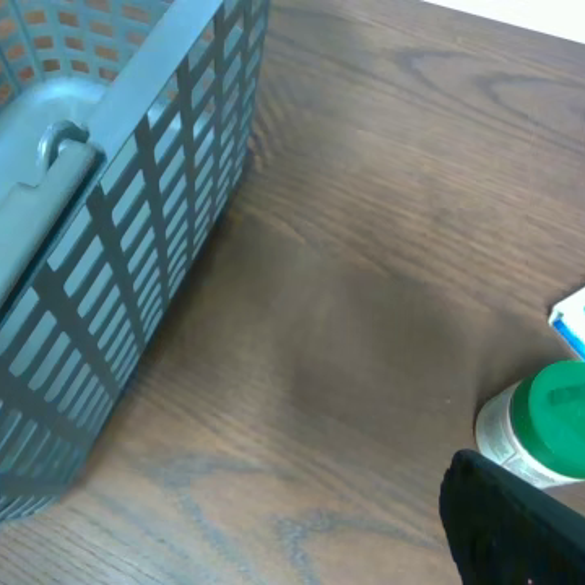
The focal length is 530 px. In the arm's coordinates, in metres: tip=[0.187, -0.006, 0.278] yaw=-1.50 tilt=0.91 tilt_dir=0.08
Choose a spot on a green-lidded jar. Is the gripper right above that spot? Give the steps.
Green-lidded jar: at (561, 428)
Where the gripper would land: (223, 532)
Gap right in the image ≈ 0.193 m
Gap up in the image ≈ 0.051 m
Image right, in the arm's axes = (cos(yaw), sin(yaw)) = (cos(-1.50), sin(-1.50)) = (0.071, -0.997)
Image up, in the arm's axes = (-sin(yaw), cos(yaw)) = (0.997, 0.071)
Move = gap right × image right + gap up × image up = 0.193 × (0.071, -0.997) + 0.051 × (0.997, 0.071) = (0.065, -0.189) m
Target = tip + move = (0.187, -0.006) + (0.065, -0.189) = (0.252, -0.195) m
Length of the move = √(0.065² + (-0.189)²) = 0.200 m
Lined up (within 0.02 m)? 0.200 ≥ 0.02, so no
